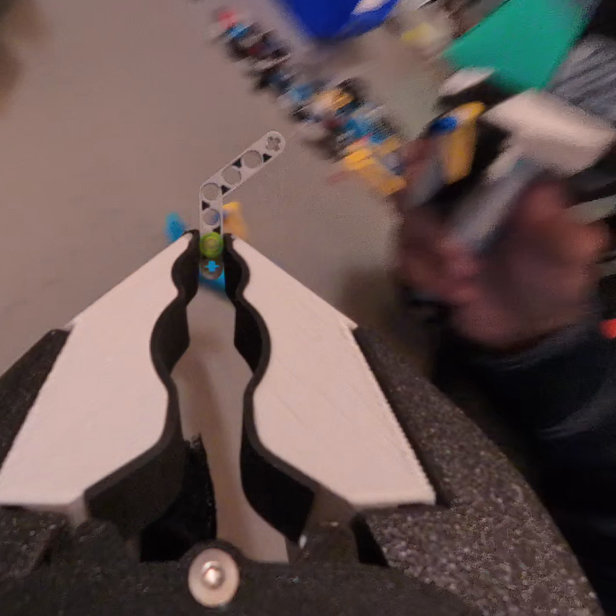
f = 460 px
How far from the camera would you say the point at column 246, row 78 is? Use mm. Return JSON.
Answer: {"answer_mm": 345}
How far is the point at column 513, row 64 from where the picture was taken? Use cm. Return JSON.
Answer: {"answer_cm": 127.5}
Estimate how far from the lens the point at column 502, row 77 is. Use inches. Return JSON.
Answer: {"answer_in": 50.8}
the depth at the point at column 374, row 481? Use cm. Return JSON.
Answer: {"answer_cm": 7.1}
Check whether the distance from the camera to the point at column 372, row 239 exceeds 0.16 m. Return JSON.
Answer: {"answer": true}
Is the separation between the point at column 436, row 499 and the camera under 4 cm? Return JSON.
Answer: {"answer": false}
